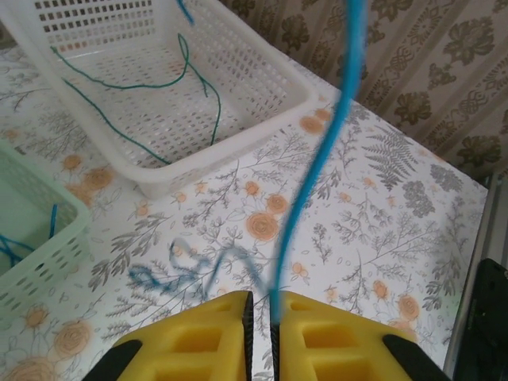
The sideways correction needed to align the end effector with the teal basket seen at (28, 194) is 22.9 cm to the left.
The camera is separated from the teal basket seen at (28, 194) by 30.5 cm.
